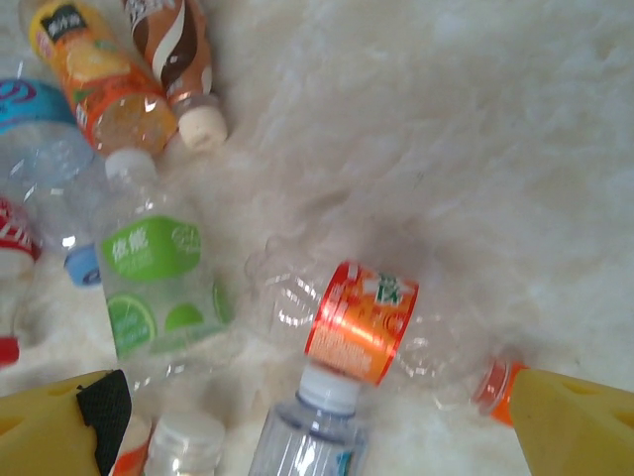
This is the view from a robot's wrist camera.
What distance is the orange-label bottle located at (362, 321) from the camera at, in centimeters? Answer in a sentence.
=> The scene depth at the orange-label bottle located at (362, 321) is 18.0cm.
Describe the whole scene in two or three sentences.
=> Several plastic bottles with various labels lie scattered on a pale, marbled surface, mostly toward the left and bottom of the view. Two yellow gripper fingers reach in from the lower corners, and the right side of the surface is mostly empty.
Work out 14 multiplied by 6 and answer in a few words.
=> It's 84.
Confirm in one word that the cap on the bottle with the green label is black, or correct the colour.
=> White
